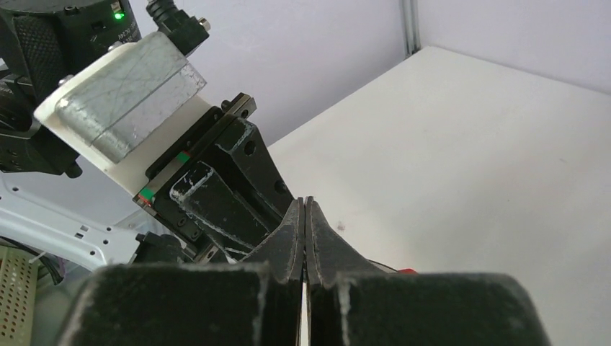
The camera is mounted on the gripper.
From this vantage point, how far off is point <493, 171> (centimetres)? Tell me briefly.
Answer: From the lens, point <493, 171> is about 50.1 centimetres away.
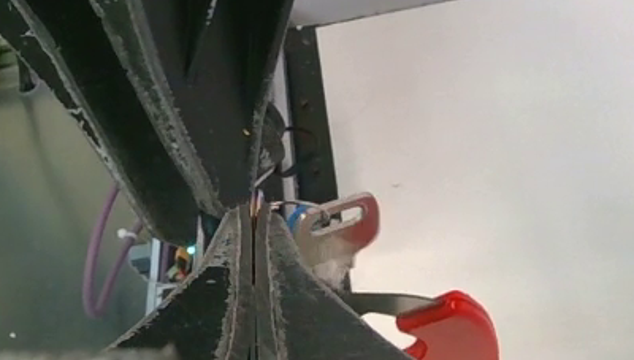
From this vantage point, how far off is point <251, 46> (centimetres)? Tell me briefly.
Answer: From the lens, point <251, 46> is about 18.5 centimetres away.
